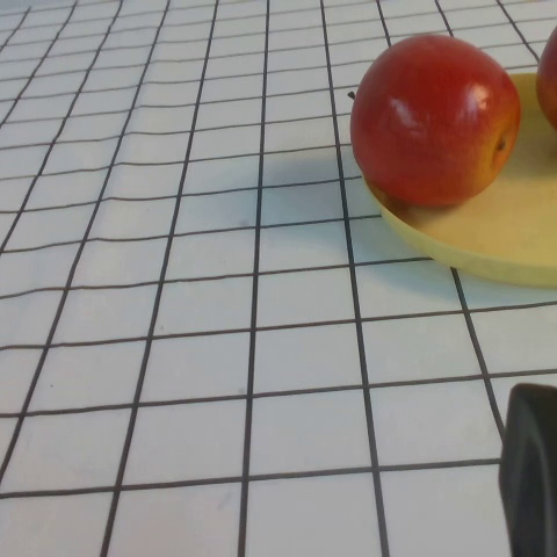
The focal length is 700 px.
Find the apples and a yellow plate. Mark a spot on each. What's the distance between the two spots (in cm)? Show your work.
Apples: pixel (436, 120), depth ≈ 32.0 cm
Yellow plate: pixel (552, 226), depth ≈ 34.7 cm
Gap across the image ≈ 7.8 cm
Depth gap = 34.7 - 32.0 = 2.7 cm
Distance = √(gap across the image² + depth gap²) = √(7.8² + 2.7²) = 8.3 cm
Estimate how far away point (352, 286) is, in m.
0.34
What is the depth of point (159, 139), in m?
0.47
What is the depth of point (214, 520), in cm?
25.3
